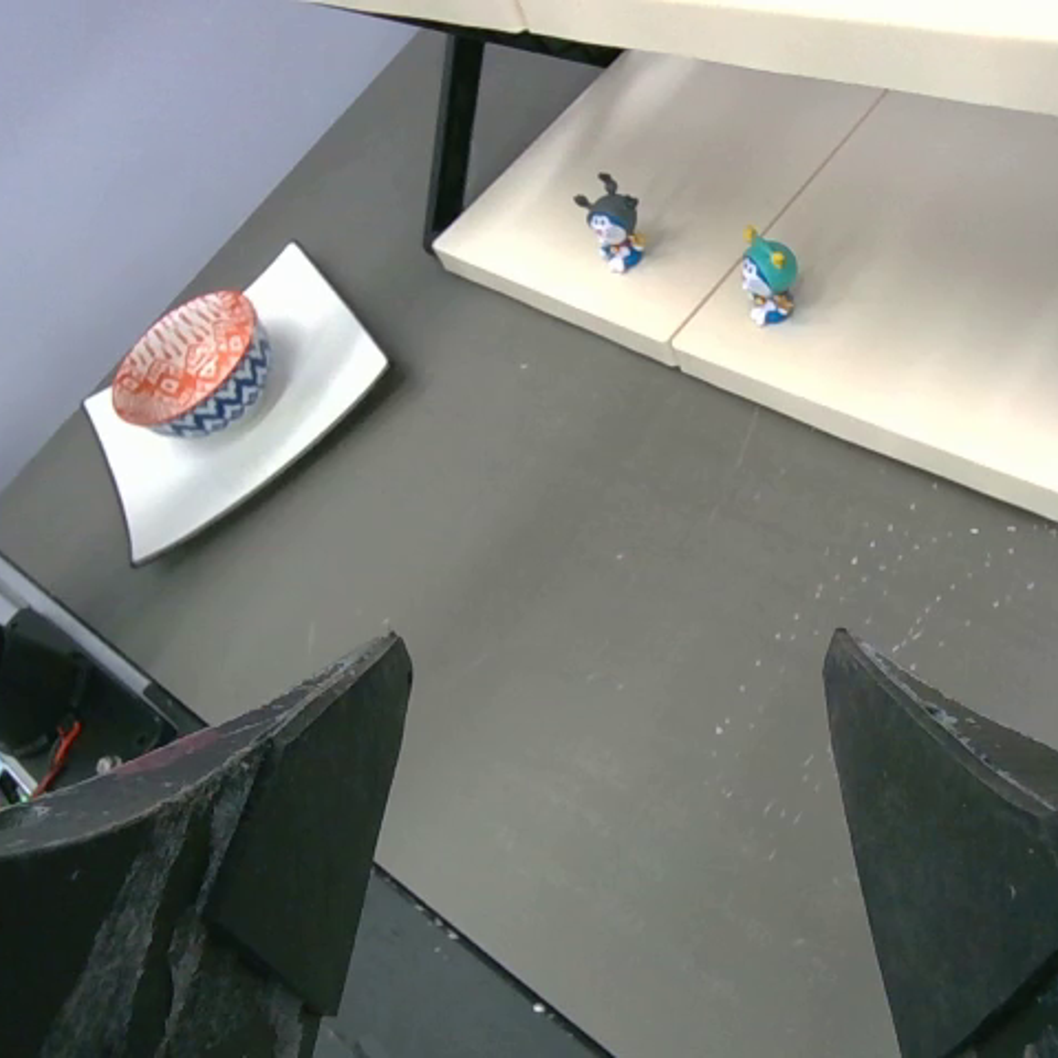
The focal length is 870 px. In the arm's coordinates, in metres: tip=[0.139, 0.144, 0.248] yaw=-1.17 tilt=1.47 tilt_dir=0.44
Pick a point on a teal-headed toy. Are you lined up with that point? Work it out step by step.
Teal-headed toy: at (772, 265)
Where the gripper would land if it went straight down: (830, 911)
Offset right in the image ≈ 0.019 m, after correcting for the viewing angle (in raw pixels, the point is left of the landing spot)
Offset up in the image ≈ 0.289 m
Image right, in the arm's axes = (cos(yaw), sin(yaw)) = (cos(-1.17), sin(-1.17)) = (0.390, -0.921)
Image up, in the arm's axes = (-sin(yaw), cos(yaw)) = (0.921, 0.390)
Move = offset right × image right + offset up × image up = 0.019 × (0.390, -0.921) + 0.289 × (0.921, 0.390) = (0.274, 0.095) m
Goal = tip + move = (0.139, 0.144) + (0.274, 0.095) = (0.413, 0.239) m
Length of the move = √(0.274² + 0.095²) = 0.290 m
Lined up (within 0.02 m)? 0.290 ≥ 0.02, so no
